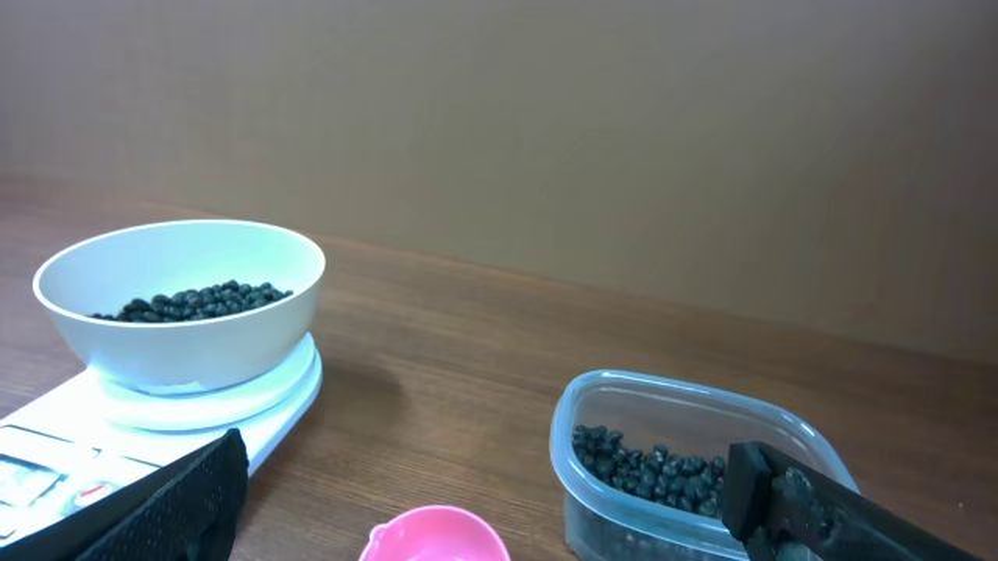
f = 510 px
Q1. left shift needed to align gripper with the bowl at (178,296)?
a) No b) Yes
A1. b)

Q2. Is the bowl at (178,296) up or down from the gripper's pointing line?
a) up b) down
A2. b)

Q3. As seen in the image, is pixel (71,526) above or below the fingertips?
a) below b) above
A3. a)

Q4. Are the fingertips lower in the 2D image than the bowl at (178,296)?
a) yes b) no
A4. a)

